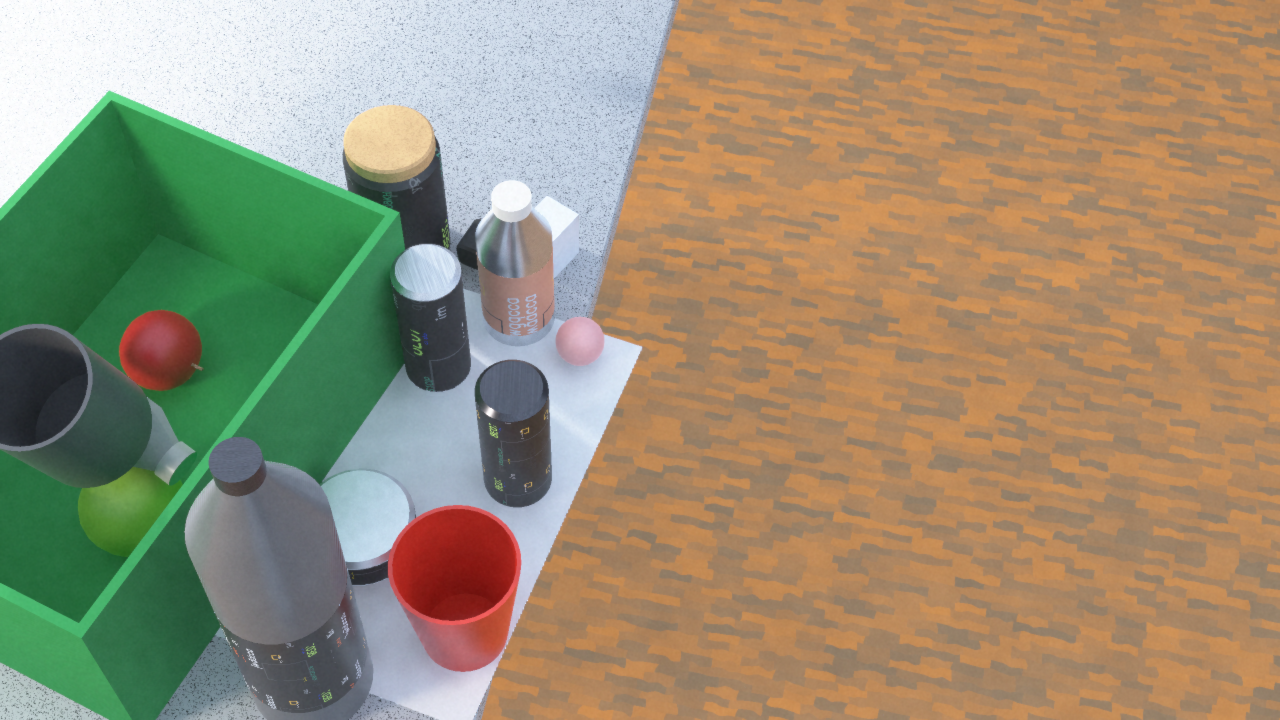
depth check: the jar @ column 399, row 170 vs the spot at column 553, row 572, which is farther
The spot at column 553, row 572
How far is the cup @ column 457, row 583 from me, looking through this camera in metres?
1.22 metres
What is the distance between the camera and the spot at column 420, row 386 in metres?
1.32 metres
Work out how far the ball @ column 580, row 341 is from the camera's viewpoint. I need it in metres.
1.32 metres
what is distance of the spot at column 333, row 661 to the camera
I need it in metres.
1.09 metres
Farther one, the can @ column 514, row 432 or the spot at column 592, row 468?
The spot at column 592, row 468
Along the viewing direction, how far away is the spot at column 442, row 510 in metres?
1.15 metres
